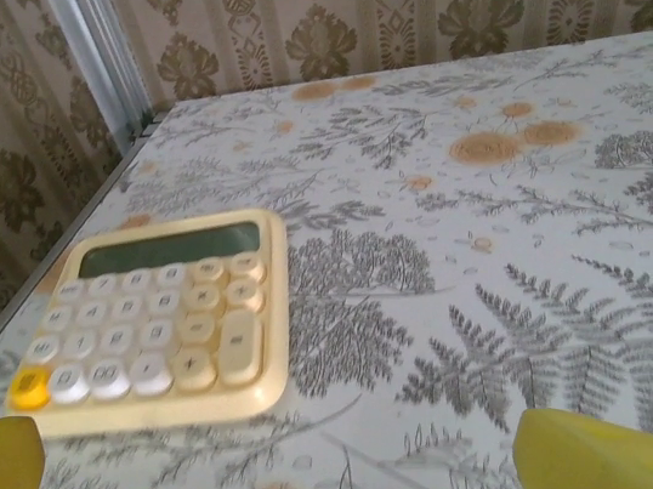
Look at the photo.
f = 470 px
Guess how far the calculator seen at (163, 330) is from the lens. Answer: approximately 20.6 cm
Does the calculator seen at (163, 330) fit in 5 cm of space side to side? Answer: no
